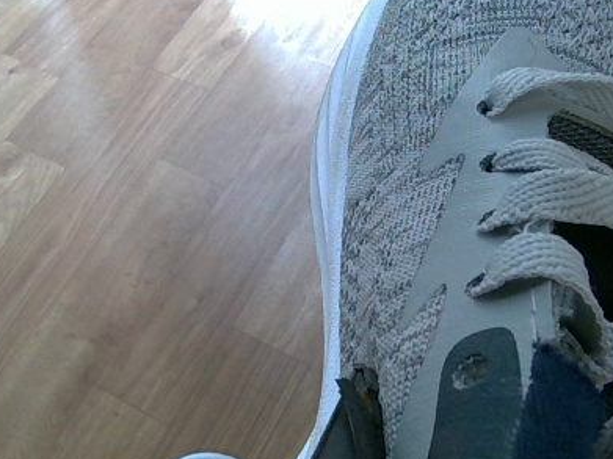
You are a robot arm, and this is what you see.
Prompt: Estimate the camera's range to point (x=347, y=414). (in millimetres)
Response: Approximately 74mm

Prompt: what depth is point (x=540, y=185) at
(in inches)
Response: Approximately 3.3in

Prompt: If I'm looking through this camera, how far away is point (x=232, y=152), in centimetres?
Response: Approximately 80.6cm

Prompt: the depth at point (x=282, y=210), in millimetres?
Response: Approximately 761mm

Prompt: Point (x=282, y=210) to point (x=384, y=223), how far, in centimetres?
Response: Approximately 65.9cm

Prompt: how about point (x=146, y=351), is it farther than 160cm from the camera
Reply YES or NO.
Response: NO

